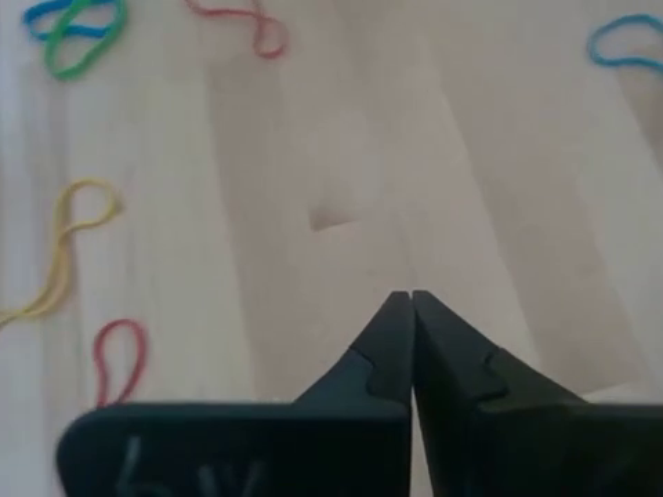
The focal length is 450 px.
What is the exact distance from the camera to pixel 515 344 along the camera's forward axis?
0.709 ft

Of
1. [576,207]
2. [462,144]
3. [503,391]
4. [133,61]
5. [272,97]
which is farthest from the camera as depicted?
[133,61]

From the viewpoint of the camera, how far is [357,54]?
0.904 ft

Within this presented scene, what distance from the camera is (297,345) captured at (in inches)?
9.23

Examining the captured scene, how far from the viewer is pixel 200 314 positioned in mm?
248

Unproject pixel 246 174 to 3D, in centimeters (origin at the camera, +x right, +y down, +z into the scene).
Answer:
(-4.9, -4.3, 26.6)

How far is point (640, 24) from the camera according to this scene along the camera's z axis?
0.250 m

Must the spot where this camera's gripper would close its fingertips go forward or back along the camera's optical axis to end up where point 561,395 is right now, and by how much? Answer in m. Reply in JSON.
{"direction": "back", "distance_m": 0.049}

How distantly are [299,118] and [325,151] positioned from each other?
0.028 meters

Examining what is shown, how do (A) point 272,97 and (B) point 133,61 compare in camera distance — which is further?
(B) point 133,61

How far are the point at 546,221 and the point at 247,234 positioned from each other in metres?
0.162

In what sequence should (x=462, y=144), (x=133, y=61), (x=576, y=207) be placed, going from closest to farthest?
1. (x=576, y=207)
2. (x=462, y=144)
3. (x=133, y=61)

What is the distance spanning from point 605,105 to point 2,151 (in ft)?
1.215

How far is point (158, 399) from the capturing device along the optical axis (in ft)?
0.786

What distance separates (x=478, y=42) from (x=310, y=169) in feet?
0.419

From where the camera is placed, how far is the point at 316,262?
0.244 metres

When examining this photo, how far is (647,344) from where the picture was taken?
206mm

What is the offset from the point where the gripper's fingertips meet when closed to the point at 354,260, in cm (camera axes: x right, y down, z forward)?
(-0.5, -1.2, 13.3)

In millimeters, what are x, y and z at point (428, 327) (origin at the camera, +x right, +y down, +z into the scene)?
(18, 15, 83)

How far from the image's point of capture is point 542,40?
25.7 centimetres

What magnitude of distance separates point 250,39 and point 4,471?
0.926ft

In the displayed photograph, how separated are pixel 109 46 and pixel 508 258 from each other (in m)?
0.291

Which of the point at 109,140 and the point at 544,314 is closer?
the point at 544,314

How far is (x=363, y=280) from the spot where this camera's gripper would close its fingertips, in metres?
0.129

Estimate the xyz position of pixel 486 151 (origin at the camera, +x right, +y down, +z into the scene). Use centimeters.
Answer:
(8.7, -5.4, 24.5)

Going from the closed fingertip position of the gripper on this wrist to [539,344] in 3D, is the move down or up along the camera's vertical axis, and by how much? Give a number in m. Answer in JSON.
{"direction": "down", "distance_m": 0.028}
